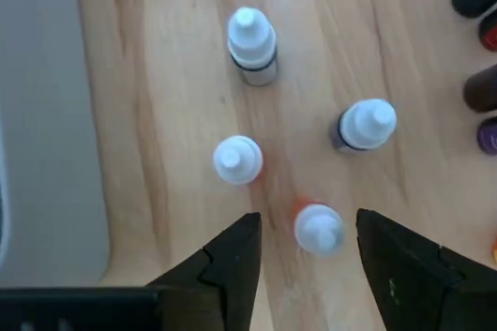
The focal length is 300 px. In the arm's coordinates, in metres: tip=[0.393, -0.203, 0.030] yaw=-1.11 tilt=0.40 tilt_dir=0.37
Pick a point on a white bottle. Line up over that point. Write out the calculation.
White bottle: pixel (252, 36)
Going straight down, the gripper lands at: (307, 218)
Gap right in the picture ≈ -0.018 m
Gap up in the picture ≈ 0.060 m
Picture right, in the arm's axes = (cos(yaw), sin(yaw)) = (cos(-1.11), sin(-1.11)) = (0.445, -0.896)
Picture up, in the arm's axes = (-sin(yaw), cos(yaw)) = (0.896, 0.445)
Move = gap right × picture right + gap up × picture up = -0.018 × (0.445, -0.896) + 0.060 × (0.896, 0.445) = (0.046, 0.043) m
New position = tip + move = (0.393, -0.203) + (0.046, 0.043) = (0.439, -0.160) m
Length of the move = √(0.046² + 0.043²) = 0.063 m
Lined up already (within 0.02 m)? 0.063 ≥ 0.02, so no
